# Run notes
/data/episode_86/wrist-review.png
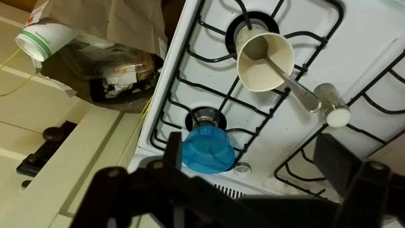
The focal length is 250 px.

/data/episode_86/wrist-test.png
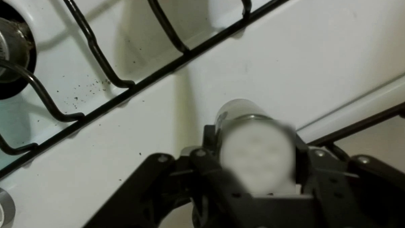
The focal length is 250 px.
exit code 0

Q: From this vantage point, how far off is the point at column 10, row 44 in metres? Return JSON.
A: {"value_m": 0.240}
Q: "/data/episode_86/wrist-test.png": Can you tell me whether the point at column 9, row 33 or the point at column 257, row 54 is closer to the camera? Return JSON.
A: {"value": "point at column 257, row 54"}
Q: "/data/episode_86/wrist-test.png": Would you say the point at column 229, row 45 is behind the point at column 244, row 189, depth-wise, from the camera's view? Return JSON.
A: {"value": true}
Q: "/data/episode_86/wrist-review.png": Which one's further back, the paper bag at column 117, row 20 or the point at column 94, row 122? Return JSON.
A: {"value": "point at column 94, row 122"}
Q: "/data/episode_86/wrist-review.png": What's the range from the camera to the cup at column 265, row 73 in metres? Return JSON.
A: {"value_m": 0.405}
